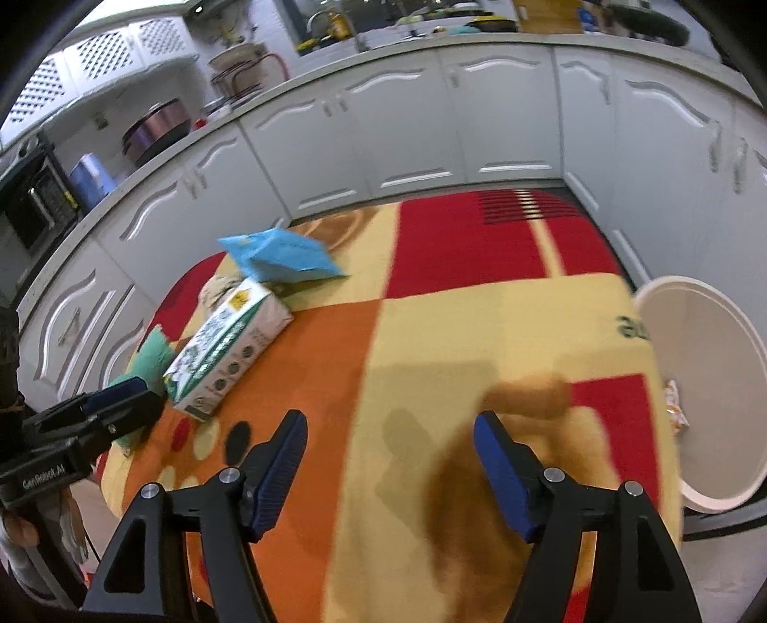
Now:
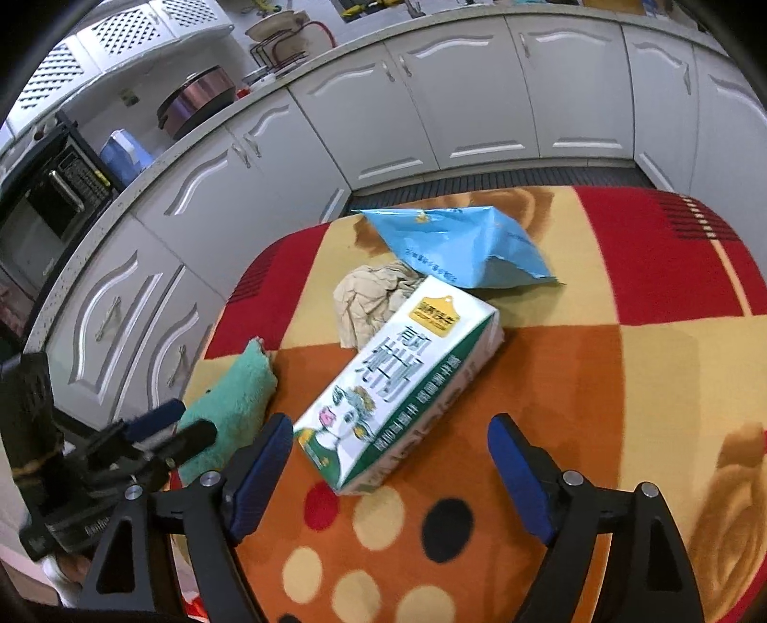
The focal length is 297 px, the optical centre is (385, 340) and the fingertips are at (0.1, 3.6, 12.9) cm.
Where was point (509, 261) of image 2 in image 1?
[275, 262]
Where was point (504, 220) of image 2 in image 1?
[281, 235]
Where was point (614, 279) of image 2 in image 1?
[395, 266]
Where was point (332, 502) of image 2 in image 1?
[186, 431]
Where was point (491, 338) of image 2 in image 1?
[270, 313]
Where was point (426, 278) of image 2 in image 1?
[245, 279]
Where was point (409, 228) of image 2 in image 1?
[242, 248]
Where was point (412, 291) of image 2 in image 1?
[236, 288]
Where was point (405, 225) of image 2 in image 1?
[241, 246]
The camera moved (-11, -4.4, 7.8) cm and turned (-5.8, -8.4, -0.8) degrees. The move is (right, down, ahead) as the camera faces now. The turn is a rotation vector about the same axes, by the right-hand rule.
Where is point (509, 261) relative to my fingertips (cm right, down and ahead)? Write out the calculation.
Same point in image 1: (275, 262)
Lens distortion: too large to triangulate
Depth ≈ 12.1 cm
Right of the camera ≈ 5.5 cm
Down from the camera ≈ -3.5 cm
Offset = (right, down, depth) - fingertips = (5.5, -3.5, 12.1) - (0.1, 3.6, 12.9) = (5.4, -7.1, -0.8) cm
Would closing now pinch that exact spot? no
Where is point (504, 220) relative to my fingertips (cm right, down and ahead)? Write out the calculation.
Same point in image 1: (281, 235)
Lens distortion: too large to triangulate
Depth ≈ 13.4 cm
Right of the camera ≈ 6.1 cm
Down from the camera ≈ -6.2 cm
Offset = (right, down, depth) - fingertips = (6.1, -6.2, 13.4) - (0.1, 3.6, 12.9) = (6.0, -9.8, 0.5) cm
Would closing now pinch that exact spot? no
